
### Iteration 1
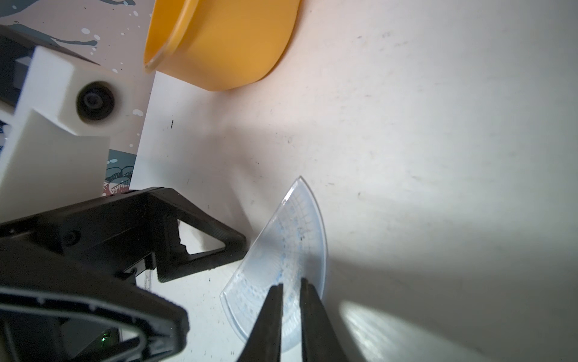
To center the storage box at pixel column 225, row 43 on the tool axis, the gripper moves 1.5 inches left and 4.0 inches up.

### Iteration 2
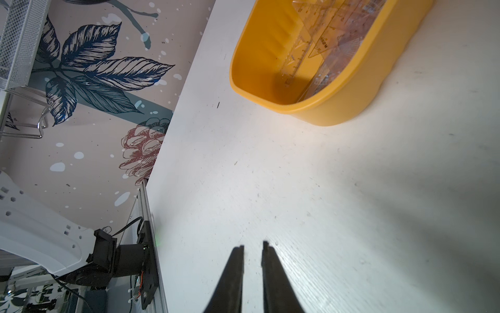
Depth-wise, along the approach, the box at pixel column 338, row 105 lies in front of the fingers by 2.8 inches.

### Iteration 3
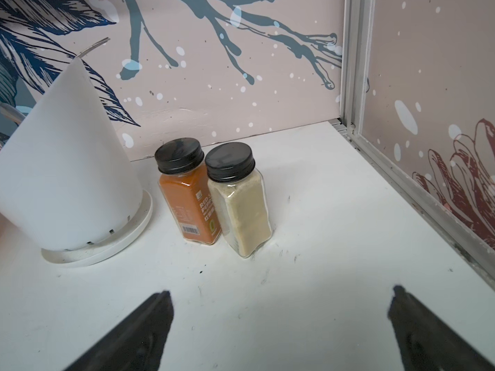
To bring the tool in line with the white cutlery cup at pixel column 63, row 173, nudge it left.
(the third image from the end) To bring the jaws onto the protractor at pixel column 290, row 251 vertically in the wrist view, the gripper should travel 0.2 inches up.
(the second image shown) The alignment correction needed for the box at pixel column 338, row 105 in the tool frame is 2.6 inches right and 2.4 inches up.
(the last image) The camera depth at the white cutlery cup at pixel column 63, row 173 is 8.6 inches.
